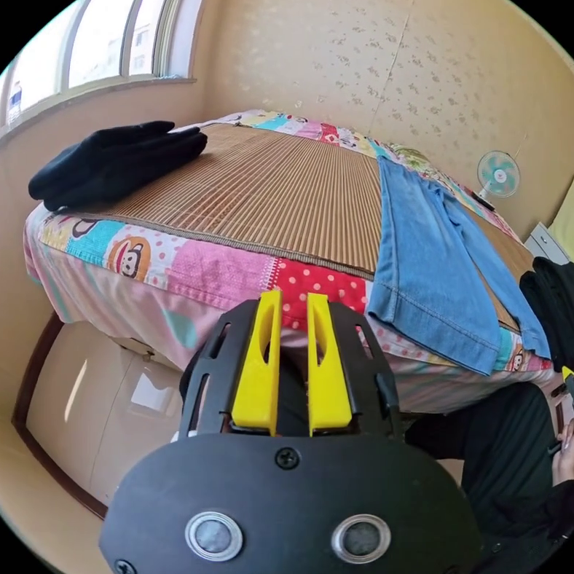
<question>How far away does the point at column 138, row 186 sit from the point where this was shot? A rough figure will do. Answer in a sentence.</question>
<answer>The camera sees the point at column 138, row 186 at a depth of 12 in.</answer>
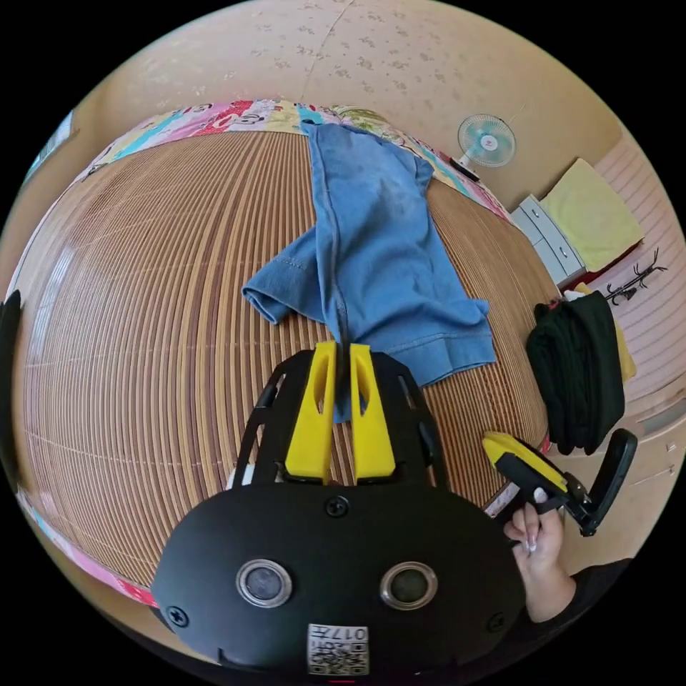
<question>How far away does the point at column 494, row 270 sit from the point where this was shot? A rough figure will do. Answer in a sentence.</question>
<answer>The camera sees the point at column 494, row 270 at a depth of 14 in.</answer>
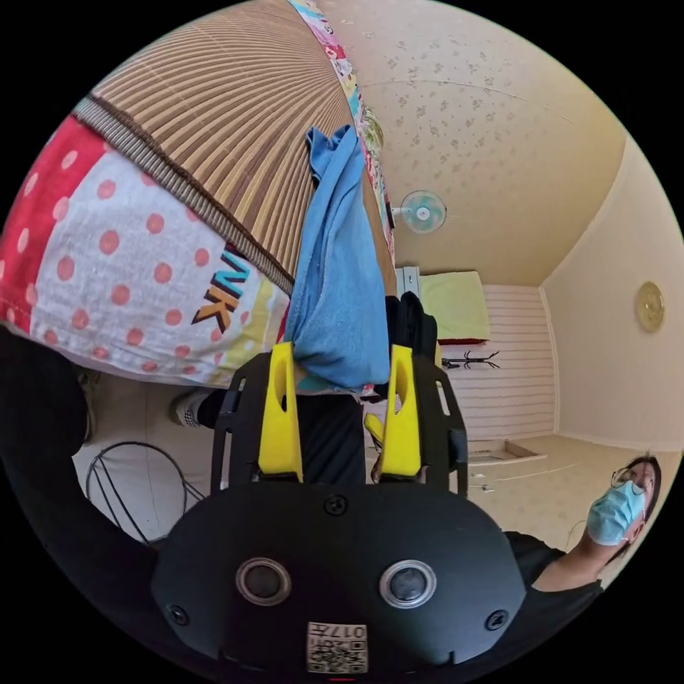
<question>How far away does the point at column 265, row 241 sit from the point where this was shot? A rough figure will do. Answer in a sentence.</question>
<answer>The camera sees the point at column 265, row 241 at a depth of 5 in.</answer>
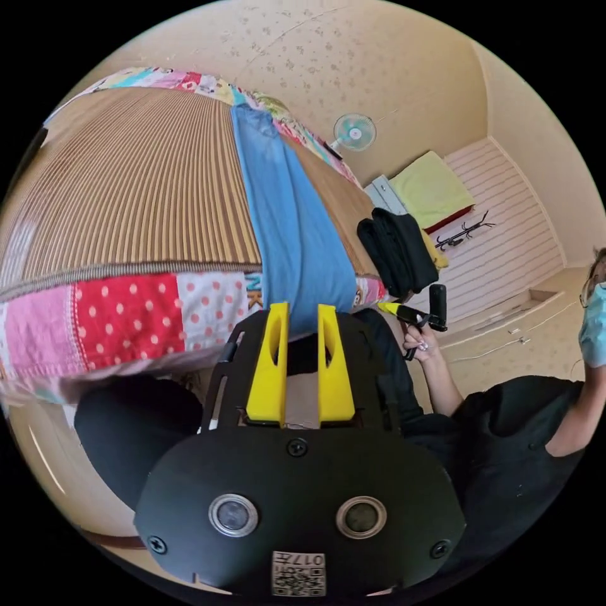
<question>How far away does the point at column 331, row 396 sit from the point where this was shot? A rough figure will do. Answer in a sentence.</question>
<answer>The camera sees the point at column 331, row 396 at a depth of 3 in.</answer>
